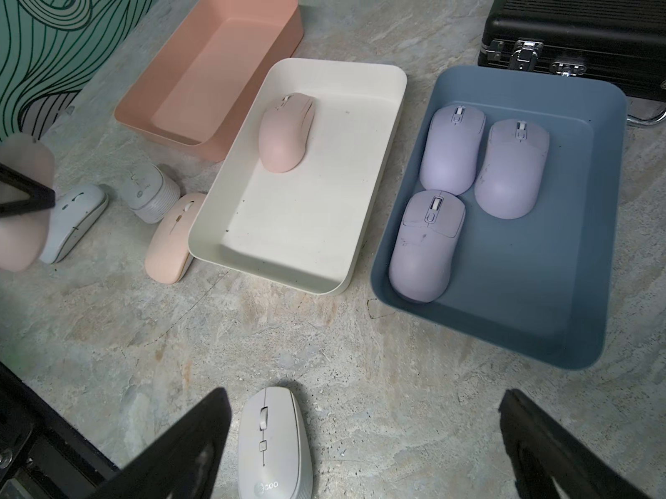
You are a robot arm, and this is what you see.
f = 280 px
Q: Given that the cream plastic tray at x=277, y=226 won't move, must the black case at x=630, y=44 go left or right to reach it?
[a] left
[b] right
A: [a] left
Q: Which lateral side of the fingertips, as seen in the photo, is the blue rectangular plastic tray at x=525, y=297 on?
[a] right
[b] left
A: [a] right
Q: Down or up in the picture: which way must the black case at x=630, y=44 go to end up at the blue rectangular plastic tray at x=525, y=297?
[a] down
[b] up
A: [a] down
